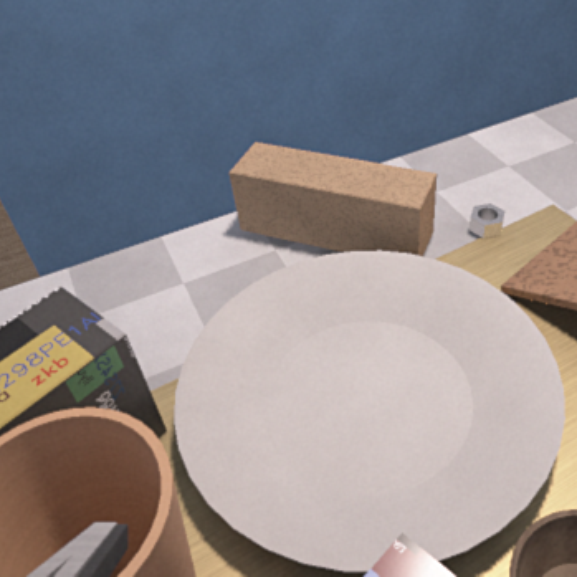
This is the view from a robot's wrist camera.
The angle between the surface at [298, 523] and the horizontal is 25 deg.
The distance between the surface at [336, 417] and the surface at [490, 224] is 15.9 cm.
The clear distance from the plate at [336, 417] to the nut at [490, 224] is 5.3 cm.
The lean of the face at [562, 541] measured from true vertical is 25 deg.
